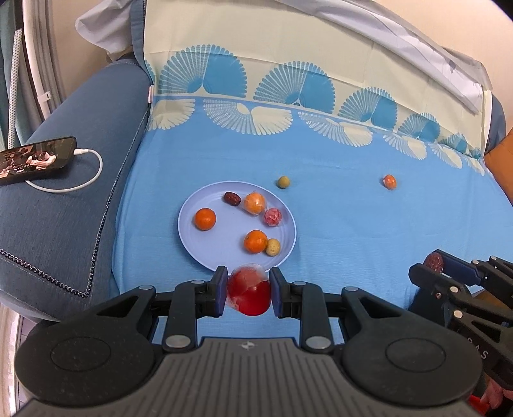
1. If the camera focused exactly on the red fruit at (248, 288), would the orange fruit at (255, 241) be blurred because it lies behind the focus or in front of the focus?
Behind the focus
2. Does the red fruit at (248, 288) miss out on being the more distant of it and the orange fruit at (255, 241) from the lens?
Yes
